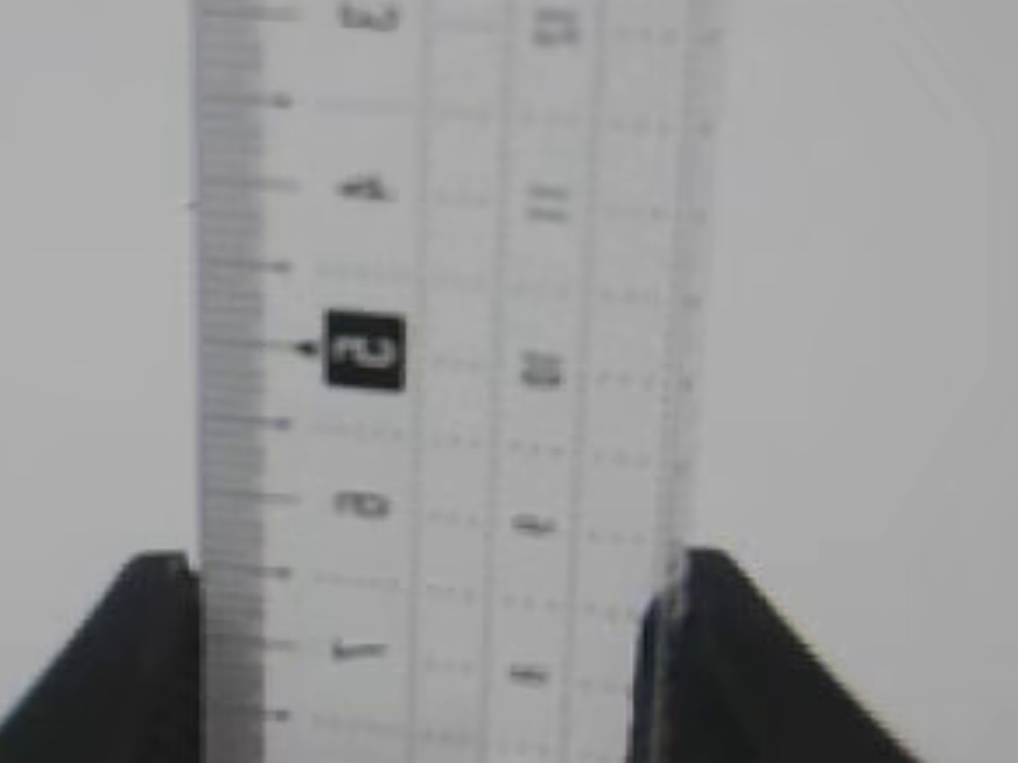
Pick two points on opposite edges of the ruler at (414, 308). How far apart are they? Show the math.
True span ≈ 3.1 cm
Endpoints: (201, 308), (694, 308)
Span in the image = 694 − 201 = 493 px
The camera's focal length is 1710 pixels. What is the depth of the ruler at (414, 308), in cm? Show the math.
Distance from the camera = focal length × true span ÷ span in the image = 1710 × 3.1 ÷ 493 = 10.8 cm
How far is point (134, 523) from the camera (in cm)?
33.3
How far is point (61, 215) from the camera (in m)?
0.415
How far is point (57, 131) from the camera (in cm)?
44.5
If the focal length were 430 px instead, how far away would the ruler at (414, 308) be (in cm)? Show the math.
Distance from the camera = focal length × true span ÷ span in the image = 430 × 3.1 ÷ 493 = 2.7 cm
